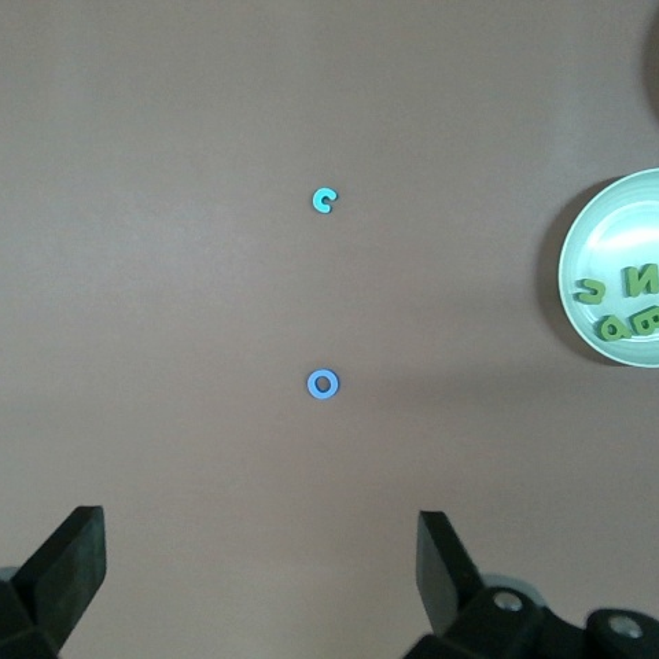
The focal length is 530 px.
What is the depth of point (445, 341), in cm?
57.3
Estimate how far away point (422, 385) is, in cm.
58.1
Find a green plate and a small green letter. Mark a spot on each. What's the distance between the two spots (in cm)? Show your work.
Green plate: pixel (645, 247), depth ≈ 54.3 cm
Small green letter: pixel (645, 321), depth ≈ 54.8 cm
Offset in the image plane ≈ 7.6 cm
Depth offset = 54.8 - 54.3 = 0.5 cm
Total distance = √(offset in the image plane² + depth offset²) = √(7.6² + 0.5²) = 7.6 cm
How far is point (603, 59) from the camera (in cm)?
52.7
